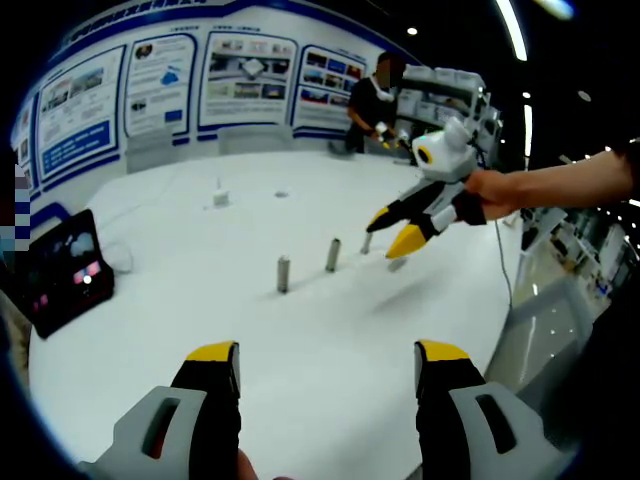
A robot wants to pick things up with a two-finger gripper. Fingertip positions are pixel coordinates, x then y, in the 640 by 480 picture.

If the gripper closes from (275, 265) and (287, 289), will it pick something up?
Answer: Yes

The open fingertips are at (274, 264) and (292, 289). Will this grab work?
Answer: Yes

